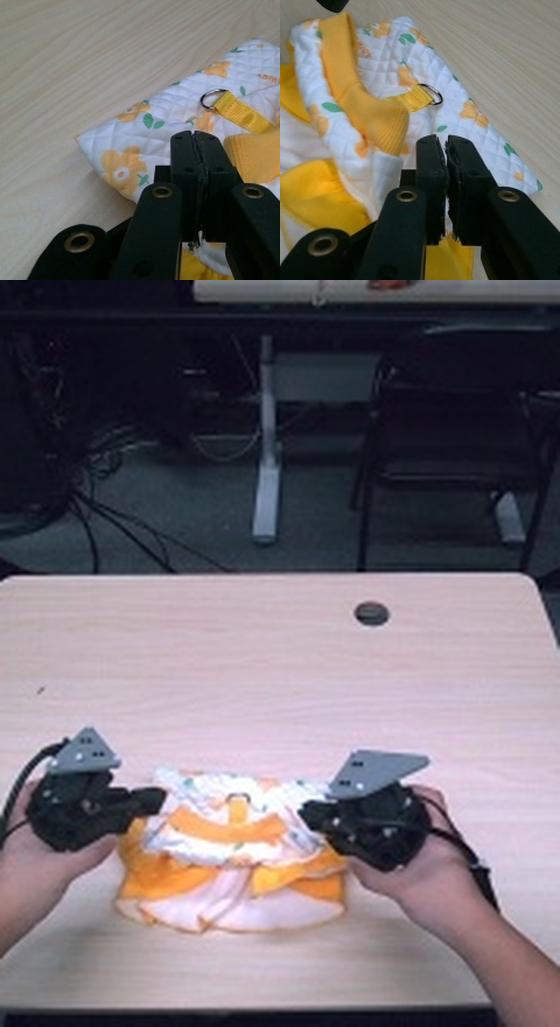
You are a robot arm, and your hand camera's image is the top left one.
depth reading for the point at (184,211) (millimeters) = 79
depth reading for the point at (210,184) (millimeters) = 76
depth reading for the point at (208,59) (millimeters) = 248
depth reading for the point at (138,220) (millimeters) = 61
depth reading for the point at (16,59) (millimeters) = 240
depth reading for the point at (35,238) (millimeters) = 163
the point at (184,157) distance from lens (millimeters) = 86
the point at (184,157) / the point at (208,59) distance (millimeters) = 192
